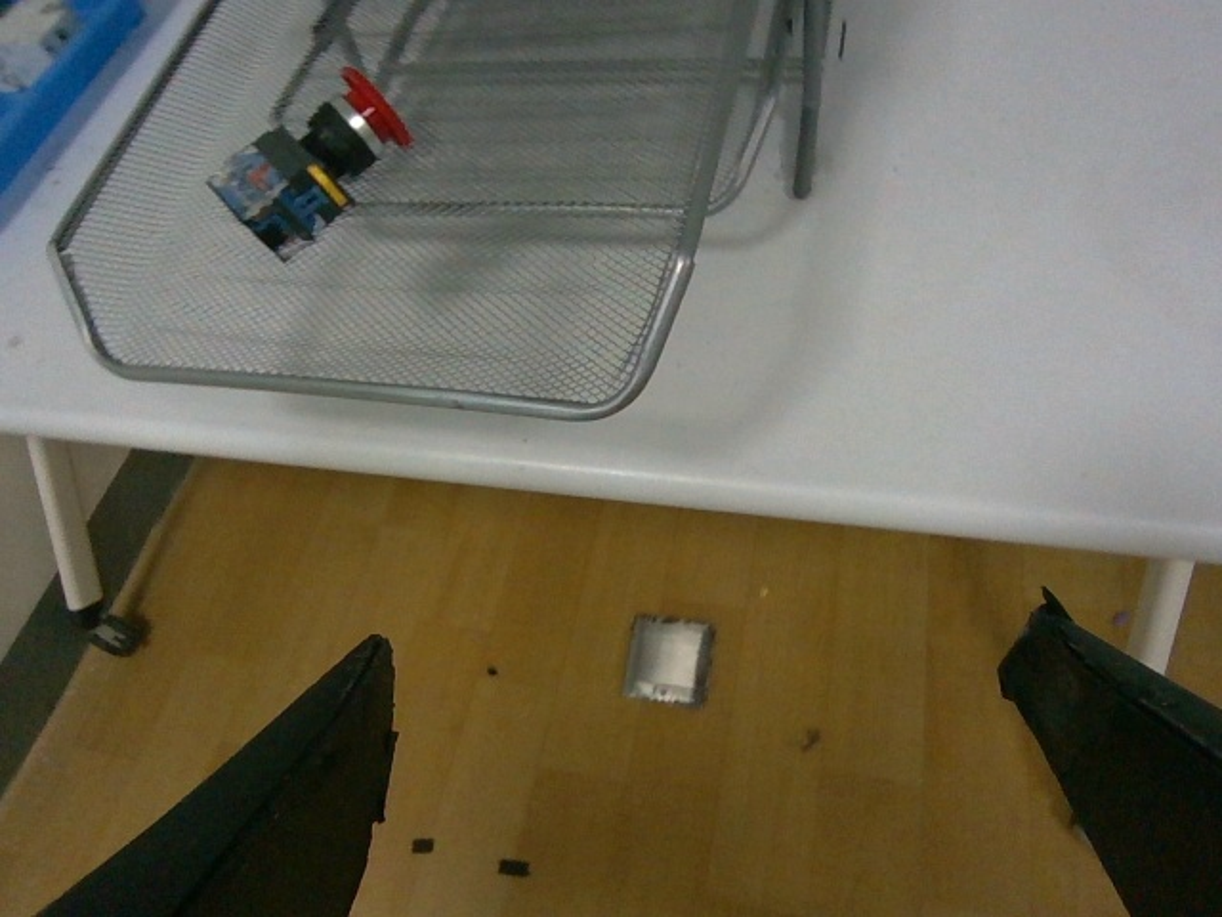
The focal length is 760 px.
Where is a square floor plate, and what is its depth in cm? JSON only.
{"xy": [671, 660], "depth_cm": 107.5}
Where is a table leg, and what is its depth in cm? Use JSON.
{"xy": [63, 526], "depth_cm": 117.0}
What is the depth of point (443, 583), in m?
1.20
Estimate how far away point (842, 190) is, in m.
0.40
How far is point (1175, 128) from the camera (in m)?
0.38
